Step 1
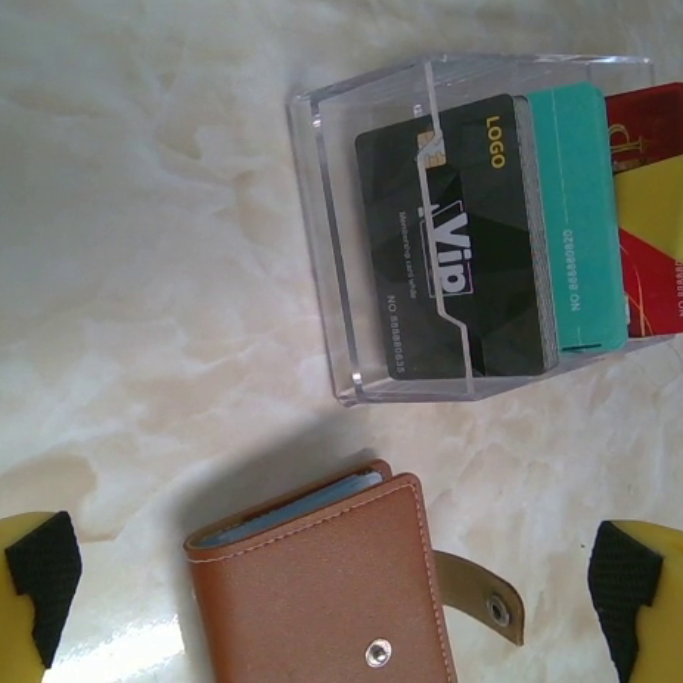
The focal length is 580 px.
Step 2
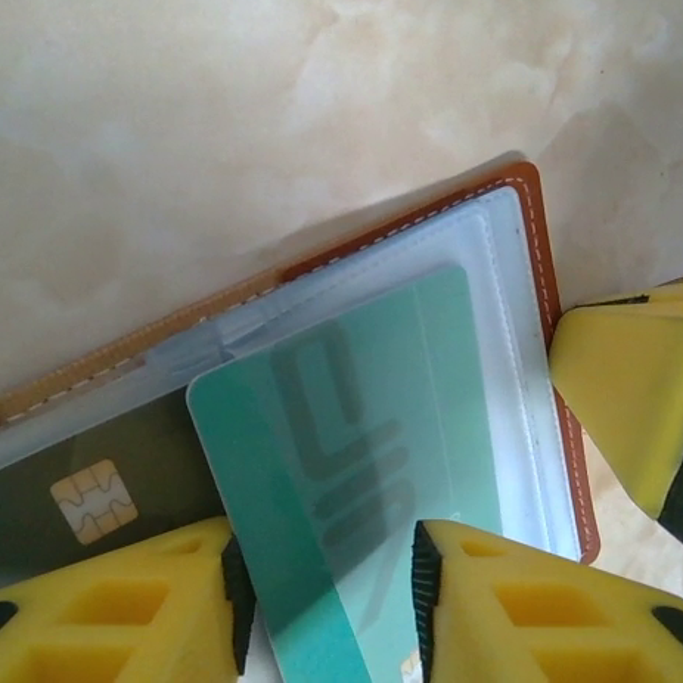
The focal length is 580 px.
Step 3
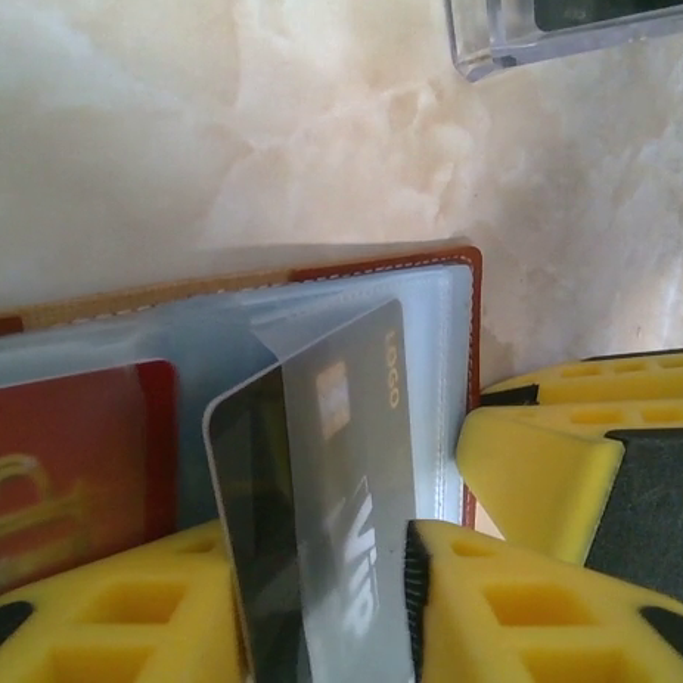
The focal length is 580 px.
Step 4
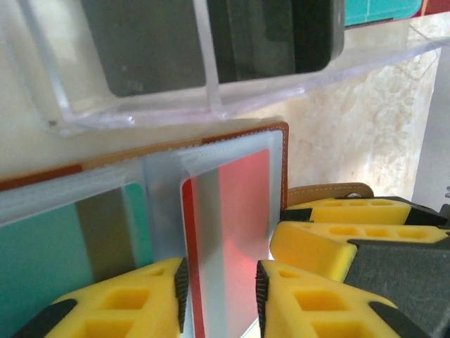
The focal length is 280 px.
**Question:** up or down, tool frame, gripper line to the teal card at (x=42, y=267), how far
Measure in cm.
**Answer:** The teal card at (x=42, y=267) is 2.2 cm up.

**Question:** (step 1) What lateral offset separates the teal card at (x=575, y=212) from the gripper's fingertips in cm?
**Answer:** My estimate is 7.8 cm to the right.

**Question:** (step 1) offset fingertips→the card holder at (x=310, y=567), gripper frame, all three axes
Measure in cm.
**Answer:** It's 0.7 cm to the left, 6.4 cm down and 5.3 cm forward.

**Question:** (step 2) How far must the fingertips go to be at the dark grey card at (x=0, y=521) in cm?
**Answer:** It's 4.9 cm.

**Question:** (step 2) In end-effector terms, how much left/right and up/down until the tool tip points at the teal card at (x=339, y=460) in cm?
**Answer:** Jog 0.1 cm to the right and 1.1 cm up.

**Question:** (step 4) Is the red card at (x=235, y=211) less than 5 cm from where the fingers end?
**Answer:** yes

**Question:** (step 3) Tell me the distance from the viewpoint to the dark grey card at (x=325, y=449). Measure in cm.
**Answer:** About 9.4 cm from the camera.

